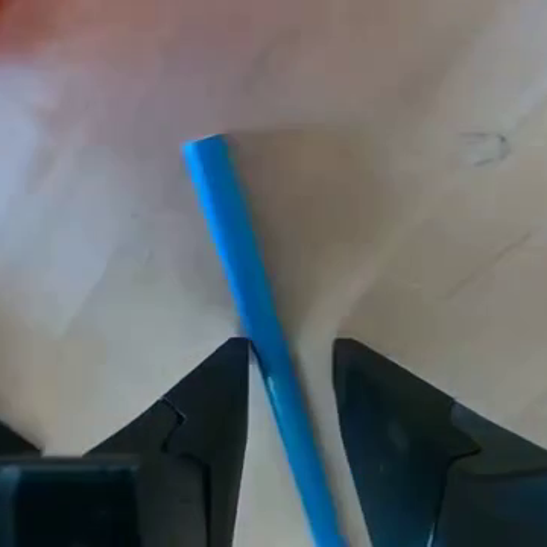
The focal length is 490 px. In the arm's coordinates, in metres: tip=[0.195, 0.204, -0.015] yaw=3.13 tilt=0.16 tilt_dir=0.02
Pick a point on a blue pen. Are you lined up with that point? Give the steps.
Blue pen: at (251, 310)
Going straight down, the gripper lands at: (301, 362)
Offset right in the picture ≈ -0.011 m
Offset up in the picture ≈ 0.013 m
Picture right, in the arm's axes = (cos(yaw), sin(yaw)) = (cos(3.13), sin(3.13)) = (-1.000, 0.012)
Picture up, in the arm's axes = (-sin(yaw), cos(yaw)) = (-0.012, -1.000)
Move = offset right × picture right + offset up × picture up = -0.011 × (-1.000, 0.012) + 0.013 × (-0.012, -1.000) = (0.011, -0.013) m
Target = tip + move = (0.195, 0.204) + (0.011, -0.013) = (0.206, 0.191) m
Length of the move = √(0.011² + (-0.013)²) = 0.017 m
Lined up (within 0.02 m)? 0.017 < 0.02, so yes
